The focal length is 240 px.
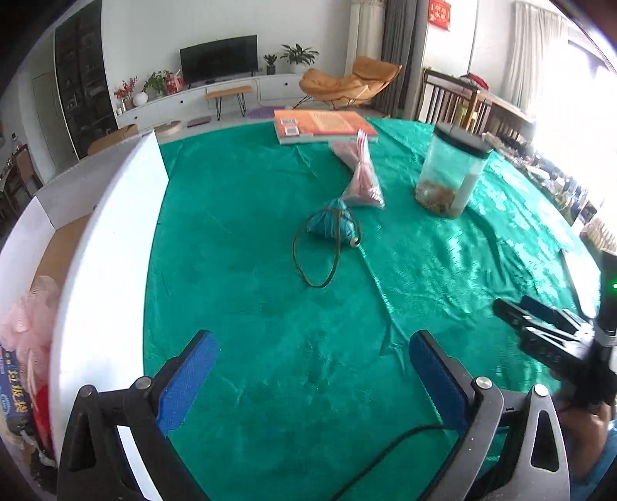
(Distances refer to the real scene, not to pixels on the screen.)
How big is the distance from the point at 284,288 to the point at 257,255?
1.95 inches

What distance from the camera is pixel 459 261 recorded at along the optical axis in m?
0.24

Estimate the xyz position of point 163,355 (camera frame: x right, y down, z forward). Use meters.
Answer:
(-0.128, 0.078, 0.166)

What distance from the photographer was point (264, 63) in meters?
1.91

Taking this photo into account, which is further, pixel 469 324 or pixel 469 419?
pixel 469 324

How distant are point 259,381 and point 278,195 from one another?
0.23 metres

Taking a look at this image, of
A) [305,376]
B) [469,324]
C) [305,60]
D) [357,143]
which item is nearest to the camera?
[305,376]

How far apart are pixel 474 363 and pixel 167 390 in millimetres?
230

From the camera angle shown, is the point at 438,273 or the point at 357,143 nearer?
the point at 438,273

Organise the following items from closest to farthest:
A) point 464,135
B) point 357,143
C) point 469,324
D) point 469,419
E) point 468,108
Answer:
point 469,419 < point 469,324 < point 464,135 < point 357,143 < point 468,108

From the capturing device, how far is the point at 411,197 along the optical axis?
0.31 meters

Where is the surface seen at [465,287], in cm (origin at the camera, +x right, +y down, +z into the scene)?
(16.7, 2.4, 21.9)

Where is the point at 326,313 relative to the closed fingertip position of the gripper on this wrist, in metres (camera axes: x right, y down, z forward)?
(0.013, 0.007, 0.070)

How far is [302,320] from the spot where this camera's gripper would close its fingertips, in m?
0.07

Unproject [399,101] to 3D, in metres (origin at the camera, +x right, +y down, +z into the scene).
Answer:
(0.958, -1.783, 2.015)

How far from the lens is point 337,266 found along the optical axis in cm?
23.2

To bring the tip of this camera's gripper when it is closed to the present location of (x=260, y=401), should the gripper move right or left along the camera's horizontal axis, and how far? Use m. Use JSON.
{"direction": "left", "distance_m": 0.037}

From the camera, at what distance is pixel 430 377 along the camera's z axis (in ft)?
0.28

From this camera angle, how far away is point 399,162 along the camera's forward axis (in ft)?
1.26

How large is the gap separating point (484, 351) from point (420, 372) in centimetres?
14.2

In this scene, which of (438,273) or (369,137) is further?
(369,137)

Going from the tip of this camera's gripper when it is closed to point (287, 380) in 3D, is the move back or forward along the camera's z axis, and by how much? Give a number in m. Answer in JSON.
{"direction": "forward", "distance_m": 0.033}

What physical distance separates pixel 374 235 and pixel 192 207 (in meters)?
0.24

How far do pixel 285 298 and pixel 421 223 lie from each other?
0.20m

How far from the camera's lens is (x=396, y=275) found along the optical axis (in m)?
0.23

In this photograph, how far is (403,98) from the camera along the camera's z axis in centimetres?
197.5

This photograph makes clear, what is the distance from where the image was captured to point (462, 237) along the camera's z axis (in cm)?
26.8
